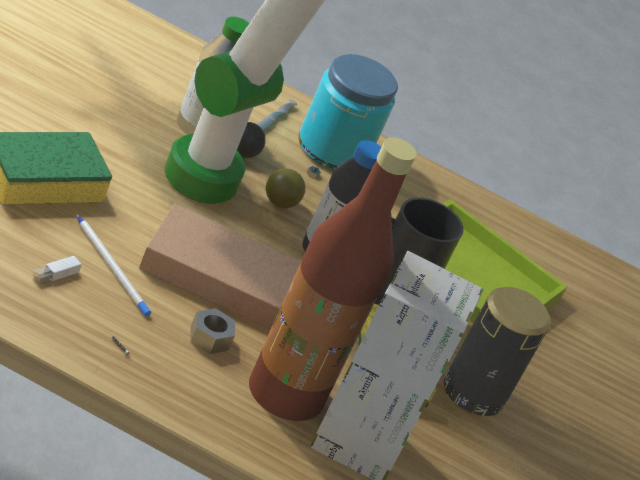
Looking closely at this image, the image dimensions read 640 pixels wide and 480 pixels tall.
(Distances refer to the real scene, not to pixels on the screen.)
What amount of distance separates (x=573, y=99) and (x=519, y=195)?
483 millimetres

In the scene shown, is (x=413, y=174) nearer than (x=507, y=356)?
No

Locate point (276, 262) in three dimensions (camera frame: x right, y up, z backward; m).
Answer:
(-0.044, -0.023, -1.842)

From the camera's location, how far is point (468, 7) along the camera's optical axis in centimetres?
442.5

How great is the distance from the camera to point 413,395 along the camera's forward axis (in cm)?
162.8

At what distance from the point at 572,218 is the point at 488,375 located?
7.013ft

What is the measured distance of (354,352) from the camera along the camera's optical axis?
1.824 meters

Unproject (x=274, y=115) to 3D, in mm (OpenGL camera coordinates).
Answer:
(-52, 141, -2080)

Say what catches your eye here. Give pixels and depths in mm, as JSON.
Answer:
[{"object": "nut", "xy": [212, 331], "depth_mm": 1742}, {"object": "sponge", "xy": [51, 168], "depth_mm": 1823}]

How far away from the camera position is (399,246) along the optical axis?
6.039 ft

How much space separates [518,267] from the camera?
2022 millimetres

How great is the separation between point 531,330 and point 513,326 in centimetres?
1.8

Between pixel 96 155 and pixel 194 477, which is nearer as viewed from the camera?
pixel 96 155

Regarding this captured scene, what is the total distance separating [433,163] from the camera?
6.997ft

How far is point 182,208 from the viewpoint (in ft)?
6.091

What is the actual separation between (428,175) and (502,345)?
0.401 m

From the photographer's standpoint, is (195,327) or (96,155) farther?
(96,155)

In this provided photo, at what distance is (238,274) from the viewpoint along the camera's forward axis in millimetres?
1807
